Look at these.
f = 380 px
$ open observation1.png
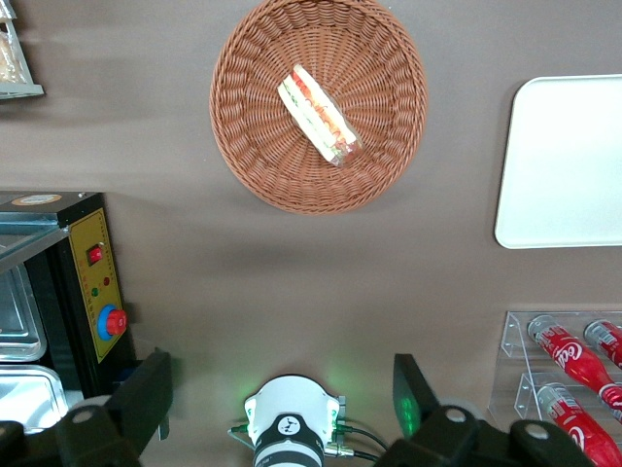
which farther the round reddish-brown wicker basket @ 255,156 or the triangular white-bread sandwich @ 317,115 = the round reddish-brown wicker basket
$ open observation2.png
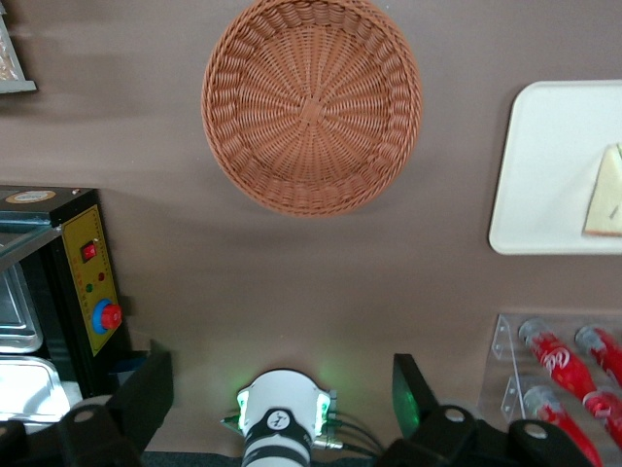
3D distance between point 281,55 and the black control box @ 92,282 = 452 mm
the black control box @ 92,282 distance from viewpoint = 597 mm
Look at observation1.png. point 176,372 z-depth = 735 mm
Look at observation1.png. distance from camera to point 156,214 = 618 mm
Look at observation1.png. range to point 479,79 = 544 mm
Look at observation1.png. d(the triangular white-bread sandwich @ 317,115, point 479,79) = 258 mm
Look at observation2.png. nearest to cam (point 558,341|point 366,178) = point 366,178
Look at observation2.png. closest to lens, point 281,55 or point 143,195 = point 281,55
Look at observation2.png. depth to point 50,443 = 99 mm
